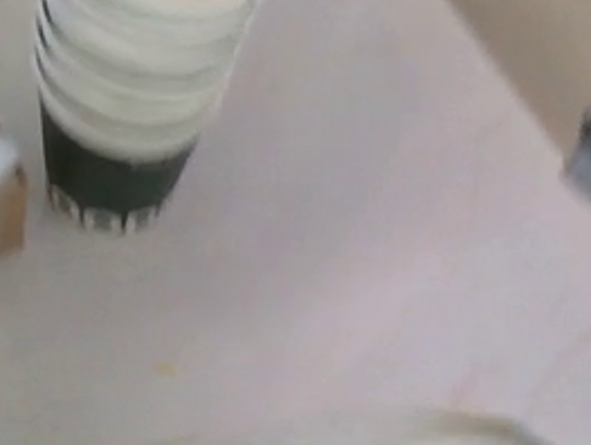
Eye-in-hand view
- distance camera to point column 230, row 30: 37.8 centimeters.
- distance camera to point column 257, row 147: 57.4 centimeters.
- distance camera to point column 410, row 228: 57.5 centimeters.
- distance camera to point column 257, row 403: 47.4 centimeters.
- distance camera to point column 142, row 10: 35.6 centimeters.
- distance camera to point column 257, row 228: 53.8 centimeters.
